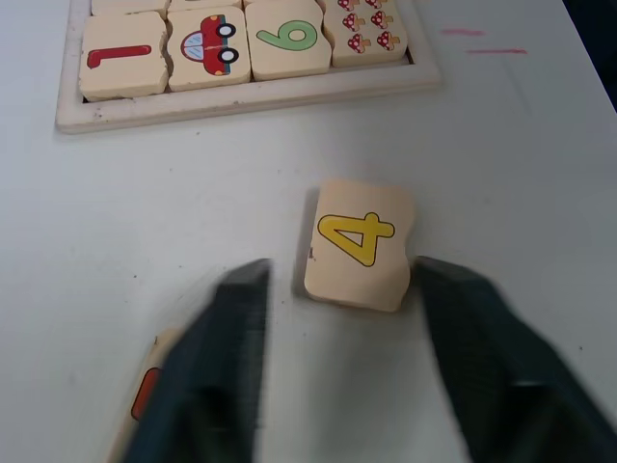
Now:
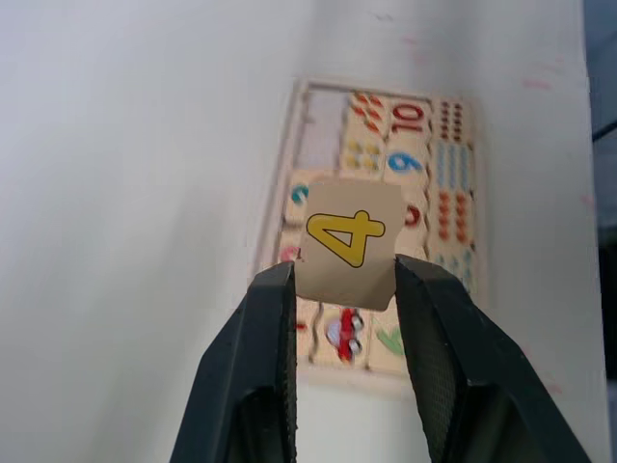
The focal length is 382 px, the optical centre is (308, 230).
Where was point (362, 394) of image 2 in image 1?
[258, 113]
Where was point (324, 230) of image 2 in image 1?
moved
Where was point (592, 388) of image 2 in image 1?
[563, 40]
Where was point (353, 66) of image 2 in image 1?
out of view
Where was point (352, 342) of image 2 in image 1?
[225, 53]
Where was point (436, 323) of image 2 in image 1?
on the gripper
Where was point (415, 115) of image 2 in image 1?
out of view
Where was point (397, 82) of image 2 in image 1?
out of view
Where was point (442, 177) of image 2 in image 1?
out of view
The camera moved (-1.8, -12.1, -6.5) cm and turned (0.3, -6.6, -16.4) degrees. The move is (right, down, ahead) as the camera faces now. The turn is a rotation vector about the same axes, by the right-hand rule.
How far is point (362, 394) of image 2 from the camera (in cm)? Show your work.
Same point in image 1: (258, 113)
Lens distortion: small
Corrected for the turn = (258, 113) rotated by (-0.3, 6.6, 16.4) degrees = (336, 112)
Parallax in y = 112 - 394 = -282 px
Pixels from centre = 112 - 230 = -118 px
Depth = (focal length × move down - pixels from centre × move ahead) / parallax = (382 × (-12.1) - (-118) × (-6.5)) / (-282) = (-4622.2 - 767) / (-282) = -5389.2 / (-282) = 19.1 cm
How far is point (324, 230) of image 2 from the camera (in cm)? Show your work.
Same point in image 1: it moved, so can't triangulate
Estimated depth ≈ 10.0 cm
